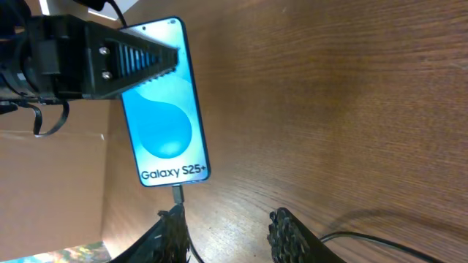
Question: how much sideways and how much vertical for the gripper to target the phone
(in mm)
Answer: Roughly 63 mm to the left and 1 mm up.

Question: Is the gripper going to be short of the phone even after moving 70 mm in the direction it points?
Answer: Yes

